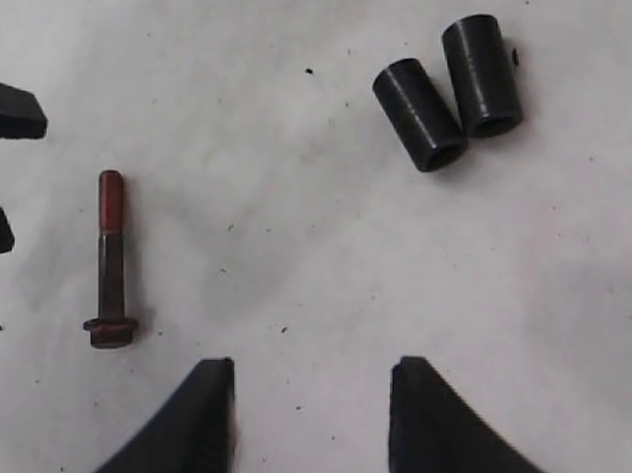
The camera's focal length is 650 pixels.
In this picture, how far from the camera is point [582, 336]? 18.3 cm, roughly.
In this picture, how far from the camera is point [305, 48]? 24.2 cm, roughly.
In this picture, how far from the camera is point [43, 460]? 26.7 cm, roughly.
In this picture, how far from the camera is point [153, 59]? 27.7 cm, roughly.
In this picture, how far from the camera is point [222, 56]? 26.0 cm, roughly.
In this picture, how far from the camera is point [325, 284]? 22.2 cm, roughly.
